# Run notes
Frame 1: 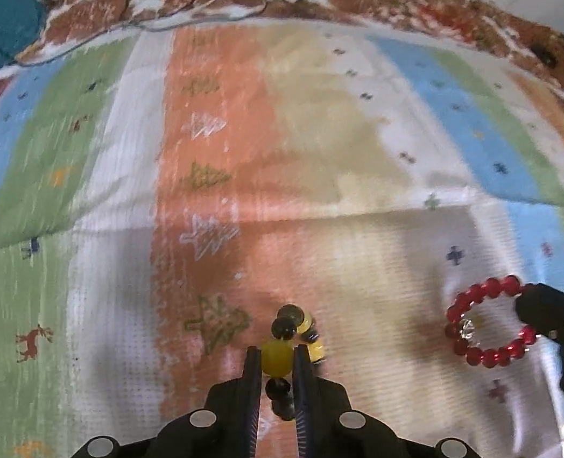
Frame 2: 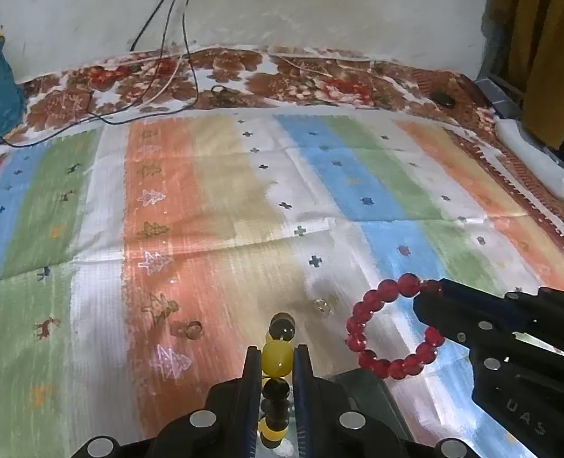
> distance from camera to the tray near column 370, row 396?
23.6 centimeters.
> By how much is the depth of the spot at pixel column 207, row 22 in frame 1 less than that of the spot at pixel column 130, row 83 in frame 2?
29.4 centimeters.
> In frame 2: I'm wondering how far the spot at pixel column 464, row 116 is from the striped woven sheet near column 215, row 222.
97.7 centimeters.
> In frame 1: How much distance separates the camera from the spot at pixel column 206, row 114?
31.8 centimeters.
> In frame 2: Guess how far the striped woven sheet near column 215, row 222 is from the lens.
43.9 centimeters.
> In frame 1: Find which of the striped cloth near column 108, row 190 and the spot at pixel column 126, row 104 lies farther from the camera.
The spot at pixel column 126, row 104.
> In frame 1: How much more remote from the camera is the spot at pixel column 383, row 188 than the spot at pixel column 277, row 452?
12.2 centimeters.
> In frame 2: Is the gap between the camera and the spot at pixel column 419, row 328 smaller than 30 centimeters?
Nope.
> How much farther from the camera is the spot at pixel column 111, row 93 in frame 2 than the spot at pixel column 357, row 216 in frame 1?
46.7 centimeters.
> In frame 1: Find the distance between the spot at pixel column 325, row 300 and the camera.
21.9 centimeters.
